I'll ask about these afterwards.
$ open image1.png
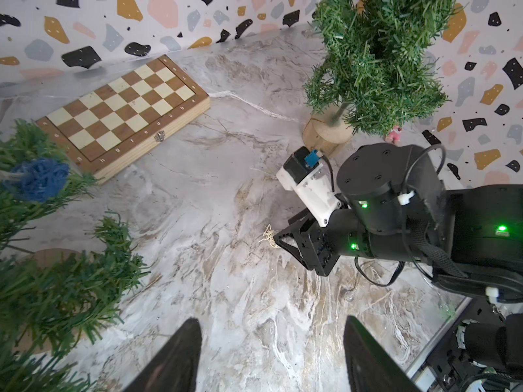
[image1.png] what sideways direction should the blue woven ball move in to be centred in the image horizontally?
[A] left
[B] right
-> [B]
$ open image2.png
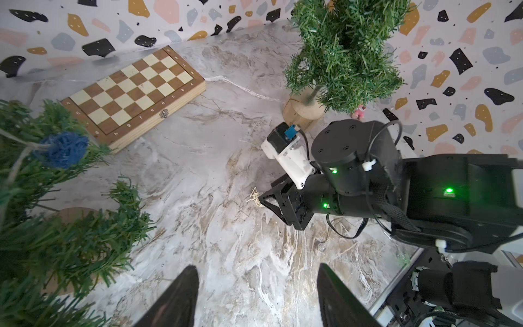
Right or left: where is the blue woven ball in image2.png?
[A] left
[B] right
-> [A]
